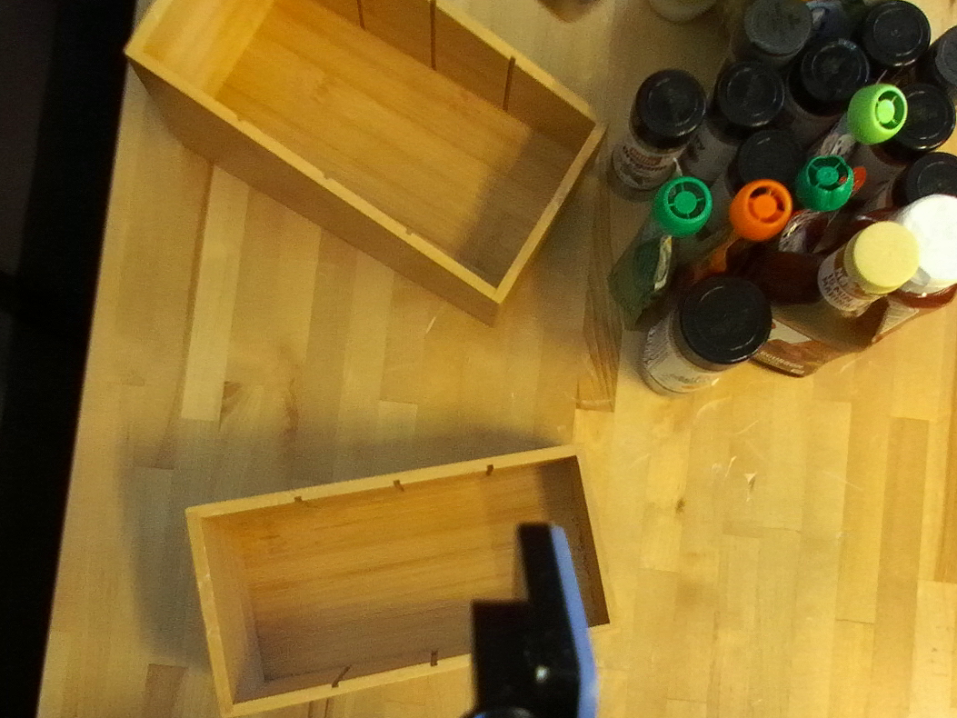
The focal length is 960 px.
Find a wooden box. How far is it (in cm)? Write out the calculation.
Pixel: (346, 568)
Edge pixels: (203, 613), (593, 543)
Apparent size = sqrt((593 - 203)**2 + (613 - 543)**2) = 396 px
Real size ~ 26.5 cm
Distance from the camera = focal length * real size / apparent size = 960 * 26.5 / 396 = 64.2 cm
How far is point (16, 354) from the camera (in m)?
0.882
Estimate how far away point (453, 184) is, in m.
0.689
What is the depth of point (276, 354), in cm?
69.0
